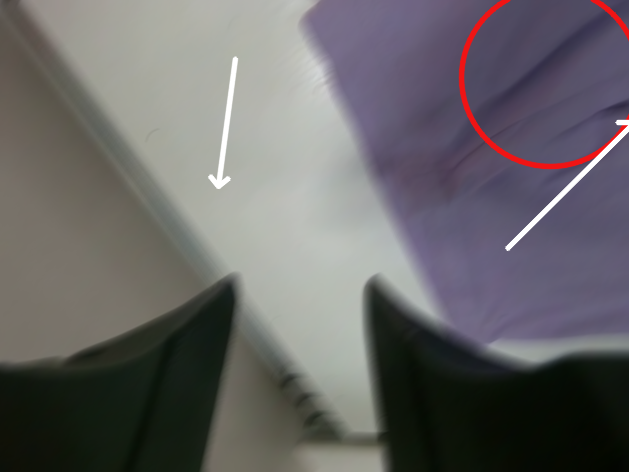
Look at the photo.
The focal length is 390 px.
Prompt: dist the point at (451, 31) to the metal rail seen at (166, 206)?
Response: 0.231 m

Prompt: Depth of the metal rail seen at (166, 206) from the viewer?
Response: 0.302 m

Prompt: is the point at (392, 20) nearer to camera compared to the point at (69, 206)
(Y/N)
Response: Y

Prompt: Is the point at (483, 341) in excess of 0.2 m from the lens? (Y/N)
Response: Y

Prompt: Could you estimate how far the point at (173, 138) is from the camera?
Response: 0.257 m

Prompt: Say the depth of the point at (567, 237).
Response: 0.199 m

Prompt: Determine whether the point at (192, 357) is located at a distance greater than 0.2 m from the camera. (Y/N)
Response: N

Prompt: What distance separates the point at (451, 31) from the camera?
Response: 0.169 m

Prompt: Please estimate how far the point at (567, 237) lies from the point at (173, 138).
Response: 0.243 m

